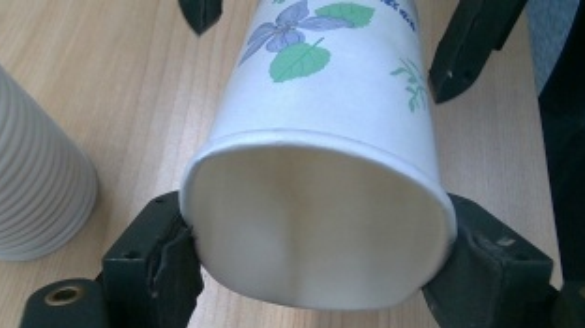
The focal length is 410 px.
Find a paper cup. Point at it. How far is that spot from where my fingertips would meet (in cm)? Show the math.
Where the fingertips would meet: pixel (317, 252), depth ~ 11.4 cm
Paper cup: pixel (317, 208), depth ~ 8.0 cm
Ahead = object depth - fingertip depth = 8.0 - 11.4 = -3.4 cm
Right of the fingertips ~ -0.3 cm
Down from the fingertips ~ -1.1 cm
Distance = sqrt(ahead**2 + right**2 + down**2) = sqrt((-3.4)**2 + (-0.3)**2 + (-1.1)**2) = 3.6 cm
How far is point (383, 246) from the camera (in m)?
0.084
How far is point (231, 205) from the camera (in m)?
0.082
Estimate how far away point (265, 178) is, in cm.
7.6
